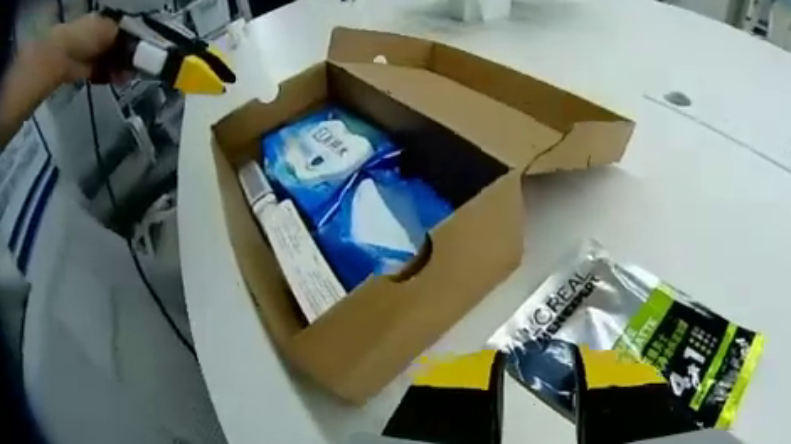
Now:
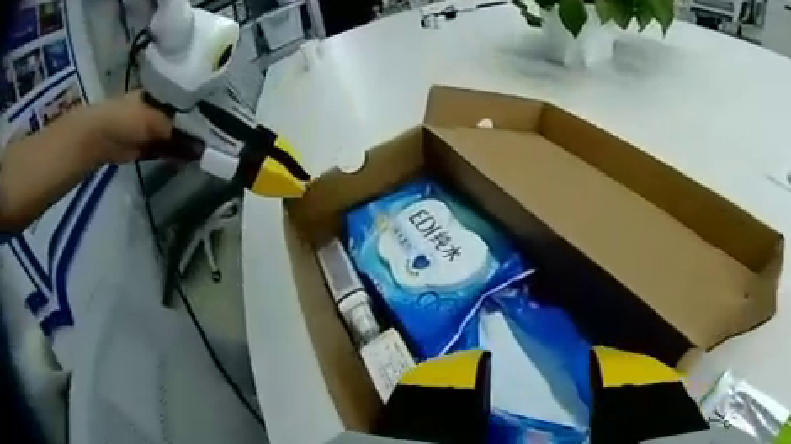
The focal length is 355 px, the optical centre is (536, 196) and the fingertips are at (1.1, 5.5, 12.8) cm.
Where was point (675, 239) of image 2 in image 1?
[532, 129]
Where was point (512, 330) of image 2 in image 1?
[378, 189]
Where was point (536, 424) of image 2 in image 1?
[390, 254]
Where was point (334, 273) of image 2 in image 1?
[250, 185]
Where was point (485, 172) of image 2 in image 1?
[369, 82]
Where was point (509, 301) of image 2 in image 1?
[379, 173]
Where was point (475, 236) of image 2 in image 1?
[362, 138]
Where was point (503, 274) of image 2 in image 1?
[377, 155]
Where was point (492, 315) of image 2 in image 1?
[363, 181]
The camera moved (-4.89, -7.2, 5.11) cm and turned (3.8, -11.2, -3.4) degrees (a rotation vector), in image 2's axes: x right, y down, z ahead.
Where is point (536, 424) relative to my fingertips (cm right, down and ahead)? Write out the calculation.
In image 1: (390, 254)
Lens distortion: too large to triangulate
Depth ≈ 15.0 cm
Right of the camera ≈ 0.0 cm
Down from the camera ≈ 11.4 cm
Offset = (right, down, depth) − fingertips = (0.0, 11.4, 15.0) − (1.1, 5.5, 12.8) = (-1.1, 5.9, 2.2) cm
Would closing now pinch that exact spot? no
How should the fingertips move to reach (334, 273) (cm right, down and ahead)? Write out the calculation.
In image 1: (250, 185)
Lens distortion: too large to triangulate
Depth ≈ 26.0 cm
Right of the camera ≈ -17.1 cm
Down from the camera ≈ 6.5 cm
Offset = (right, down, depth) − fingertips = (-17.1, 6.5, 26.0) − (1.1, 5.5, 12.8) = (-18.2, 1.0, 13.2) cm
Would closing now pinch that exact spot? no
